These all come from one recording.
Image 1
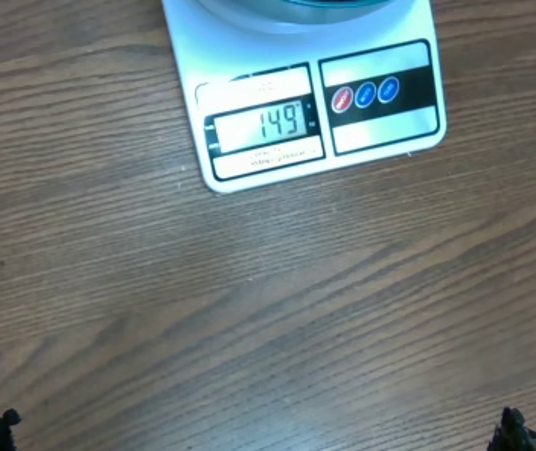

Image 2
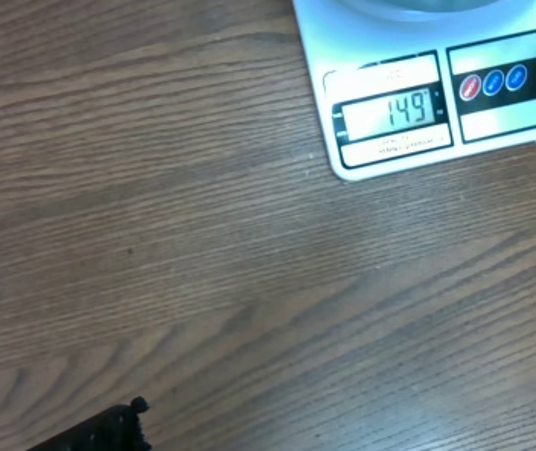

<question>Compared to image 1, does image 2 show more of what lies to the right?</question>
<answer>no</answer>
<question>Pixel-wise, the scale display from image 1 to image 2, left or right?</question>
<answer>right</answer>
